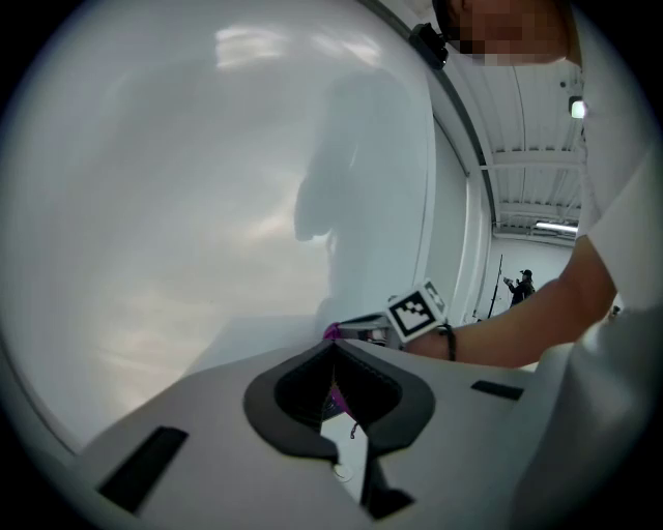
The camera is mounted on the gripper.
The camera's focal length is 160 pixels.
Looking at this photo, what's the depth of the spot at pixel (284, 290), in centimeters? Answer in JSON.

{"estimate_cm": 30.2}

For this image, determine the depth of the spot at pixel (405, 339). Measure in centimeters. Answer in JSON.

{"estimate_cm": 19.3}

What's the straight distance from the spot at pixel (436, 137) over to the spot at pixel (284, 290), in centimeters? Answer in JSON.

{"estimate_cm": 179.4}

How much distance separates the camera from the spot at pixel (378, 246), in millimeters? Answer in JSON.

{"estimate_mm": 438}

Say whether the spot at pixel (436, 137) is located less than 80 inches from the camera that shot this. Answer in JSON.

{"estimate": true}

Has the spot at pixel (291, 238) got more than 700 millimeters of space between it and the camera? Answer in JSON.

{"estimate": false}

